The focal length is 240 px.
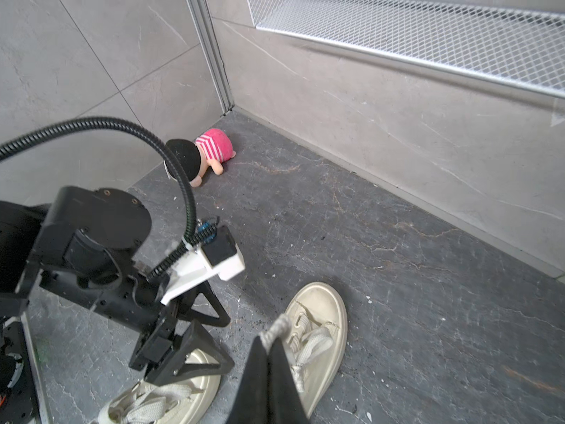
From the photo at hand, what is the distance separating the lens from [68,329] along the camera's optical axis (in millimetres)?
445

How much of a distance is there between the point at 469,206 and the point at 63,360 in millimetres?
789

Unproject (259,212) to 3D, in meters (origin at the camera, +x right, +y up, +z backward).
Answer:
(-0.053, -0.002, -0.531)

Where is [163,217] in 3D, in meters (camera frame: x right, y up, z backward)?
(-0.289, -0.013, -0.561)

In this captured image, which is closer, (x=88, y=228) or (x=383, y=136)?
(x=88, y=228)

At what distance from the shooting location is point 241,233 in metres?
0.509

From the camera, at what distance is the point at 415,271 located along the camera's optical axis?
42.4 centimetres

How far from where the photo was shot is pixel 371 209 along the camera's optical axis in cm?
50.0

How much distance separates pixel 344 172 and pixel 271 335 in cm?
51.0

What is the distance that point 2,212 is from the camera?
162mm

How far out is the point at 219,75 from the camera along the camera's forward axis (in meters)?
0.753

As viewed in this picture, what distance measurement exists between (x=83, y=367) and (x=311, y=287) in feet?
1.393

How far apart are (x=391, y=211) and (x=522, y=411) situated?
308 mm

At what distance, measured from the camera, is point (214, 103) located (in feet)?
2.654

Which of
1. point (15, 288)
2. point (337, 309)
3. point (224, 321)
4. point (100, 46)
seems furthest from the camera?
point (100, 46)

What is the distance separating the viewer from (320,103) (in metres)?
0.548

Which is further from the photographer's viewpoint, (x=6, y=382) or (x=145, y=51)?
(x=145, y=51)

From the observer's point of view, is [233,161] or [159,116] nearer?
[233,161]

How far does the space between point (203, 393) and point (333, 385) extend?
0.617 feet

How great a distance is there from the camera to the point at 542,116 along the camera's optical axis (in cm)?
31.3

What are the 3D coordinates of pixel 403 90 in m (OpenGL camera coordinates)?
(0.201, 0.189, -0.408)

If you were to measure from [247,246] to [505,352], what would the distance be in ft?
1.409

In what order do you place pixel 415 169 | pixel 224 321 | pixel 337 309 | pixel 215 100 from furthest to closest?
1. pixel 215 100
2. pixel 415 169
3. pixel 337 309
4. pixel 224 321
